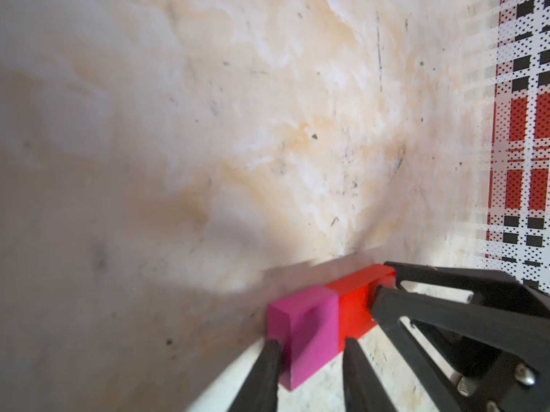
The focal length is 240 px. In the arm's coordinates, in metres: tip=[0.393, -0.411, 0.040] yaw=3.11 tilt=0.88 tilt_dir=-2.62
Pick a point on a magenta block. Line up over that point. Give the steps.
Magenta block: at (305, 322)
Where the gripper would land: (299, 345)
Gap right in the picture: about 0.003 m
Gap up in the picture: about 0.008 m
Picture right, in the arm's axes = (cos(yaw), sin(yaw)) = (cos(3.11), sin(3.11)) = (-1.000, 0.032)
Picture up, in the arm's axes = (-sin(yaw), cos(yaw)) = (-0.032, -1.000)
Move = gap right * picture right + gap up * picture up = 0.003 * (-1.000, 0.032) + 0.008 * (-0.032, -1.000) = (-0.003, -0.008) m
New position = tip + move = (0.393, -0.411) + (-0.003, -0.008) = (0.390, -0.419) m
Length of the move = sqrt((-0.003)^2 + (-0.008)^2) = 0.009 m
Already lined up (within 0.02 m)? 0.009 < 0.02, so yes
